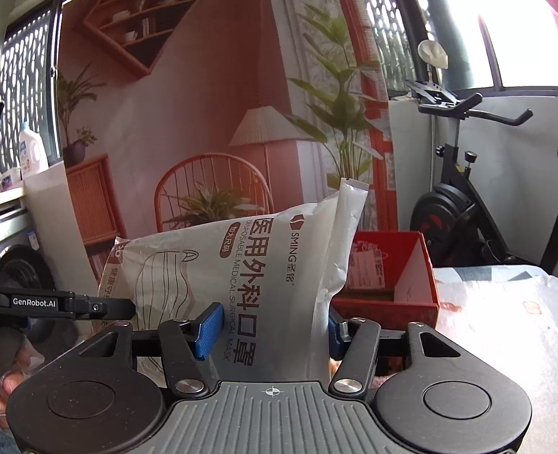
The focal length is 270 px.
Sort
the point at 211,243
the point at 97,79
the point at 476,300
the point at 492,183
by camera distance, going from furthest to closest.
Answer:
the point at 492,183 > the point at 97,79 > the point at 476,300 > the point at 211,243

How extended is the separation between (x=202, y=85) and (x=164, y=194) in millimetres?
396

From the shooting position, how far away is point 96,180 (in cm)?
78.3

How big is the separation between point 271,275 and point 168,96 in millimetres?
867

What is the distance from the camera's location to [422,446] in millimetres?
32

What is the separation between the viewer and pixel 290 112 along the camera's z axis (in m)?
0.857

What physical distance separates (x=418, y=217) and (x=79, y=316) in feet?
4.486

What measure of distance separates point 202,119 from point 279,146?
273 mm

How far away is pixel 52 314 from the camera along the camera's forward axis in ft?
0.403

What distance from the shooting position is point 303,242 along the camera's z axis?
0.133 m

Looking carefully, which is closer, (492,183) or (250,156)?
(250,156)

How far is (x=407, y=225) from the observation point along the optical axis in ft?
4.455

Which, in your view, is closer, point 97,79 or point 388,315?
point 388,315

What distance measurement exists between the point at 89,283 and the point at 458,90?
7.293 ft

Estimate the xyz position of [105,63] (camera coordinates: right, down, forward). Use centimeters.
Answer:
(-61.7, -60.7, 68.1)

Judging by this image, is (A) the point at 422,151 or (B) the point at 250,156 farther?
(A) the point at 422,151

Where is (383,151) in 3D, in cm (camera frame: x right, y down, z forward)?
(39.8, -29.2, 94.4)

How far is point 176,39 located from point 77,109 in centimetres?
43.8

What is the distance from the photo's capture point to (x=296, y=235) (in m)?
0.137

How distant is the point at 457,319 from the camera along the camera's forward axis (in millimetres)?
358

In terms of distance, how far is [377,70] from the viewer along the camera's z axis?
2.812 ft

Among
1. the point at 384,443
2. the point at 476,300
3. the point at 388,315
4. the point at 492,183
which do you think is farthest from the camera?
the point at 492,183

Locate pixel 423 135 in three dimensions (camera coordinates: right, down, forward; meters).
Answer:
(0.816, -0.525, 1.291)
